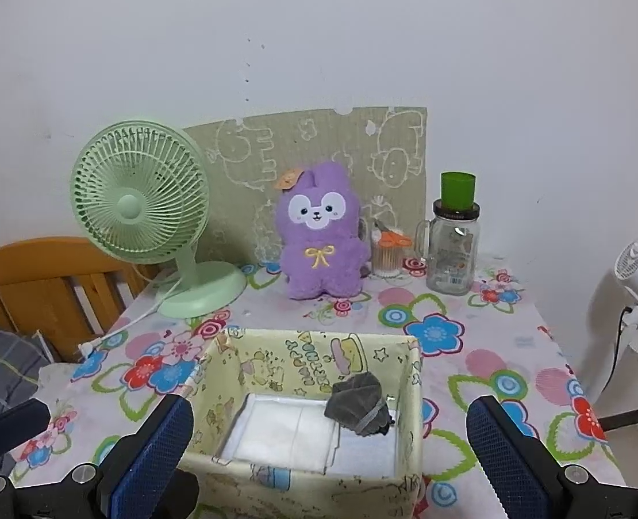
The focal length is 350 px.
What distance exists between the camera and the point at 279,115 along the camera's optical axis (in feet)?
1.915

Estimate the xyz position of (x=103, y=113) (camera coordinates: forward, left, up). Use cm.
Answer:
(59.0, 44.1, 31.4)

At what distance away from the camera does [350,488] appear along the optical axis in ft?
0.612

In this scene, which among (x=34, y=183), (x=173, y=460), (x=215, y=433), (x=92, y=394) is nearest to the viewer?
(x=173, y=460)

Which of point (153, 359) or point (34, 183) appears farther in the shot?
point (34, 183)

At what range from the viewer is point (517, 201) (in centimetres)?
59.8

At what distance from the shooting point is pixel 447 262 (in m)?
0.518

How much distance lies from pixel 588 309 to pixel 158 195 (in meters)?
0.919

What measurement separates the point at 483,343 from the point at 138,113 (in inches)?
28.25

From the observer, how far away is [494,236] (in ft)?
2.081

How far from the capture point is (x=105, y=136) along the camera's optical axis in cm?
39.1

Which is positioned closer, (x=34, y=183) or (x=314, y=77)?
(x=314, y=77)

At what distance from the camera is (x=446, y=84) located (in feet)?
1.729

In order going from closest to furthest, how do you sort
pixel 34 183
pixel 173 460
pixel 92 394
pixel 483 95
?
pixel 173 460
pixel 92 394
pixel 483 95
pixel 34 183

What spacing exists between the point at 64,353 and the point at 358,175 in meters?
0.990

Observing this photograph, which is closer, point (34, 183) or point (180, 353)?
point (180, 353)

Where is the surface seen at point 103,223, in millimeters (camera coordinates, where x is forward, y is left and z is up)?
(444, 312, 60)

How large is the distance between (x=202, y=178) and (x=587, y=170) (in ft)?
2.286

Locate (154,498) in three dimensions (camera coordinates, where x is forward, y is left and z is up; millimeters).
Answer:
(72, 46, -63)

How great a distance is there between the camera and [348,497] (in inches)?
7.51

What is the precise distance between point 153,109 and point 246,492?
2.133 feet

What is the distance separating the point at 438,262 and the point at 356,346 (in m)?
0.265

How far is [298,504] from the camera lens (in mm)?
207
